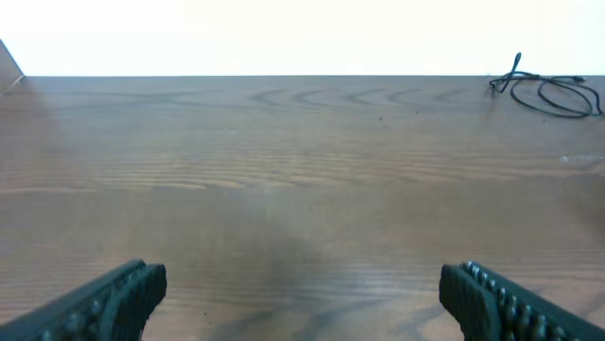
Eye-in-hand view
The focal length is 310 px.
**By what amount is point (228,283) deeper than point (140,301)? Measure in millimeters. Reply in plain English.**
Point (228,283) is 273 mm farther back.

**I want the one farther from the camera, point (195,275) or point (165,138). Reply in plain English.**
It would be point (165,138).

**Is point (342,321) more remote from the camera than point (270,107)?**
No

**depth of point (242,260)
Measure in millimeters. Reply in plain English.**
Depth: 381 mm.

